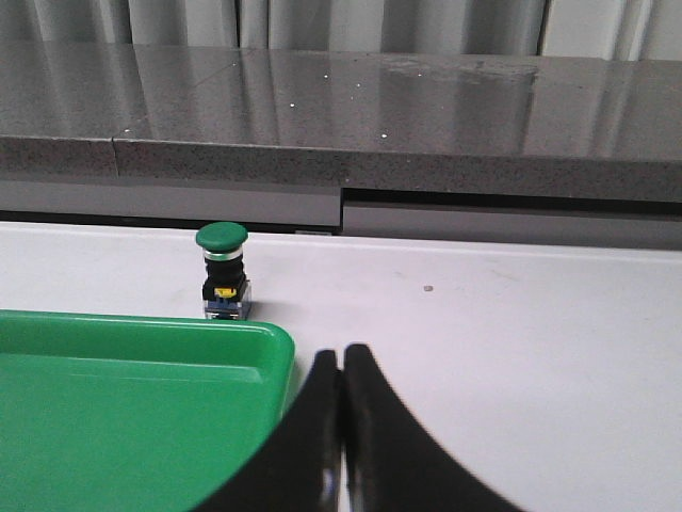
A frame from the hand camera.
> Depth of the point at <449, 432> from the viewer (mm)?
328 millimetres
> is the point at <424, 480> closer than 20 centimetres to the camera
yep
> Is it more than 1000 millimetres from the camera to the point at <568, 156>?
nope
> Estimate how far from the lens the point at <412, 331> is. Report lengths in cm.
42 centimetres
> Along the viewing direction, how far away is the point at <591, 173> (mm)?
493 millimetres
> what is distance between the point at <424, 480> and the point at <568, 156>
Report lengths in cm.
49 centimetres
